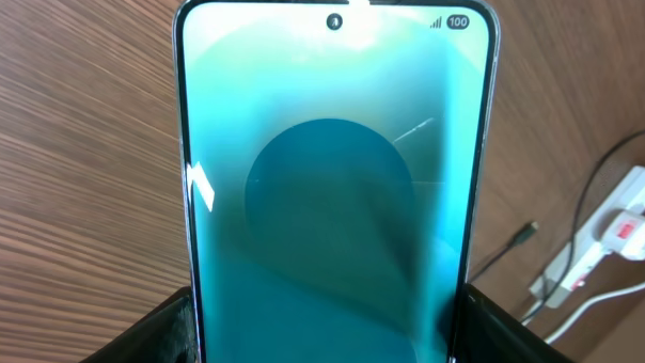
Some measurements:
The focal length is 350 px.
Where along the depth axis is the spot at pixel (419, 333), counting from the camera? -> ~0.089 meters
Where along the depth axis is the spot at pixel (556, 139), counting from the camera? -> ~0.327 meters
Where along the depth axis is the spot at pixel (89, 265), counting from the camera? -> ~0.202 meters
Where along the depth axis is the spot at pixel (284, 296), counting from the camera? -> ~0.087 meters
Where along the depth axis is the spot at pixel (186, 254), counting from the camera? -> ~0.229 meters
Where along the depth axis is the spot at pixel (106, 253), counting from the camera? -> ~0.203 meters
